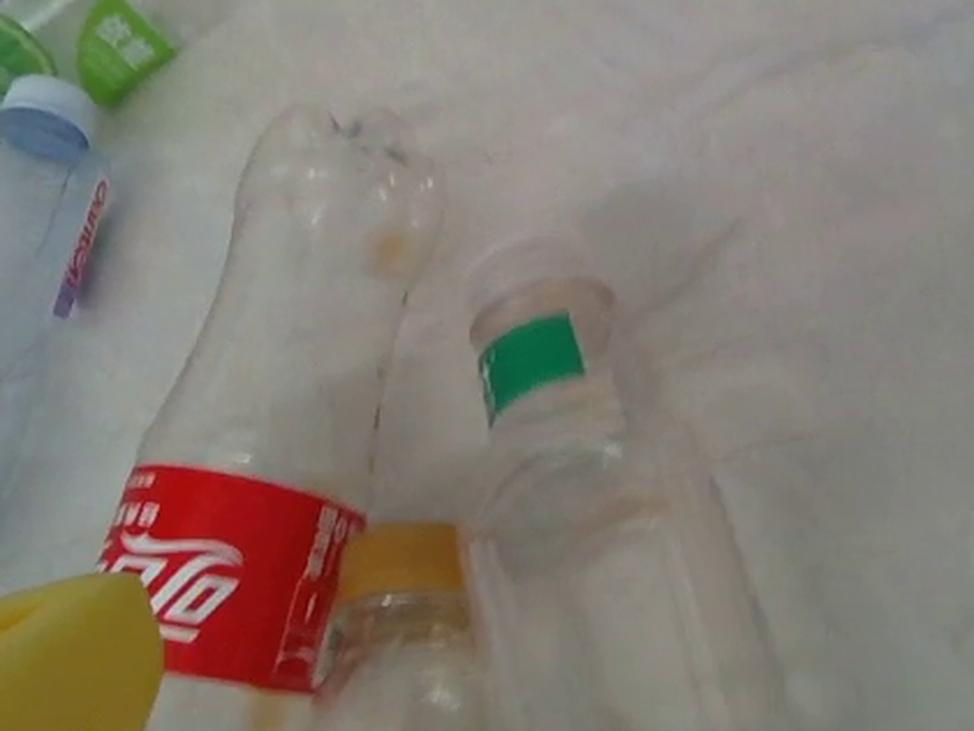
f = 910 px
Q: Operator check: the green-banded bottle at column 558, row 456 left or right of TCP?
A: left
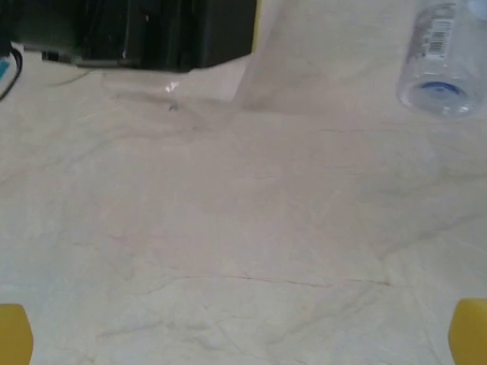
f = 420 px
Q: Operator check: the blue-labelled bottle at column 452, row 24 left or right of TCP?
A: right
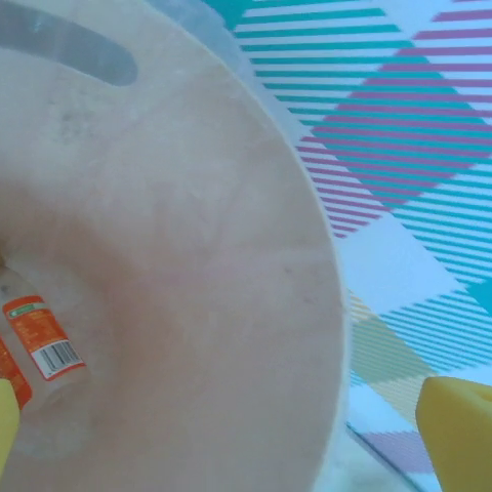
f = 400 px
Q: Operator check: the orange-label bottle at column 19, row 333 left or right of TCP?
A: left
